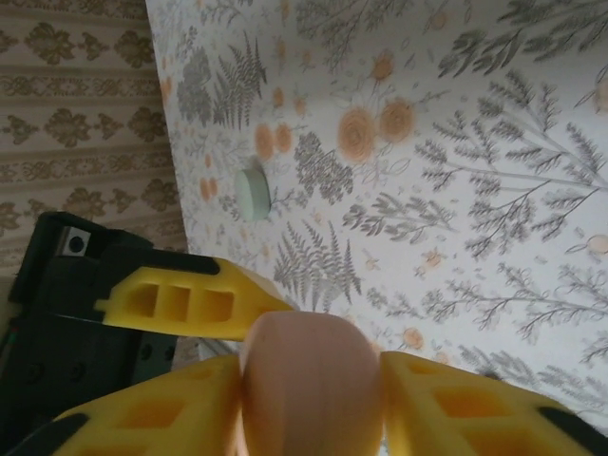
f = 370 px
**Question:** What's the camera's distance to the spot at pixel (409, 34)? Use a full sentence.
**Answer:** Seen from the camera, the spot at pixel (409, 34) lies at a depth of 23.3 cm.

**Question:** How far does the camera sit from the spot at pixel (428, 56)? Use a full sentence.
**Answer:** The spot at pixel (428, 56) sits 22.4 cm from the camera.

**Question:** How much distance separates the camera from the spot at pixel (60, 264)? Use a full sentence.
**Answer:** The range from the camera to the spot at pixel (60, 264) is 12.1 cm.

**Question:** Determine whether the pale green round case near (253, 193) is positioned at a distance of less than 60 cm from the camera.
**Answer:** Yes.

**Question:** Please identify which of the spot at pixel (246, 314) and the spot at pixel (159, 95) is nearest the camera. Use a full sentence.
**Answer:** Of the spot at pixel (246, 314) and the spot at pixel (159, 95), the shallower in depth is the spot at pixel (246, 314).

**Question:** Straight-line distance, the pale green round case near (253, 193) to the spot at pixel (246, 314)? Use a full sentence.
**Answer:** The real-world distance between the pale green round case near (253, 193) and the spot at pixel (246, 314) is approximately 30.2 cm.

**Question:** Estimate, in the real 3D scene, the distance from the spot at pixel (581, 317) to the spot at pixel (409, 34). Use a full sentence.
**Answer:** The straight-line distance between the spot at pixel (581, 317) and the spot at pixel (409, 34) is 18.9 cm.

